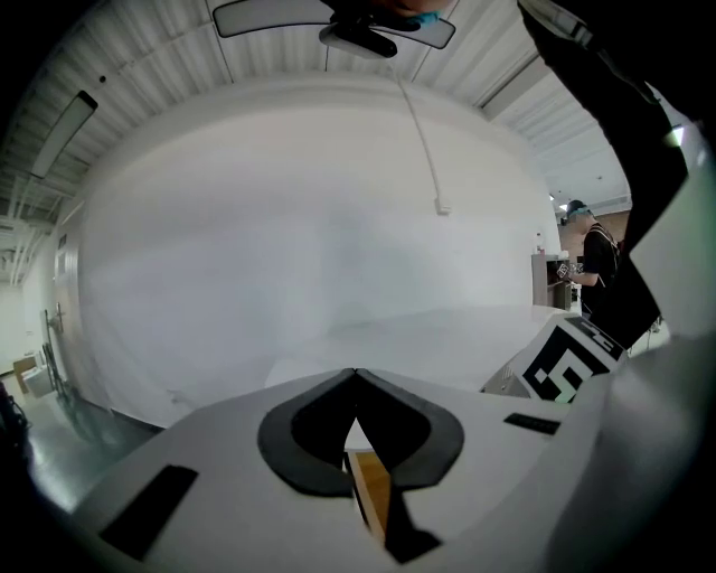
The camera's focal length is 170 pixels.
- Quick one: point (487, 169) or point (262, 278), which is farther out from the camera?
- point (487, 169)
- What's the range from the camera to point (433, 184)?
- 29.7 inches
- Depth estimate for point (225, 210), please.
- 26.0 inches
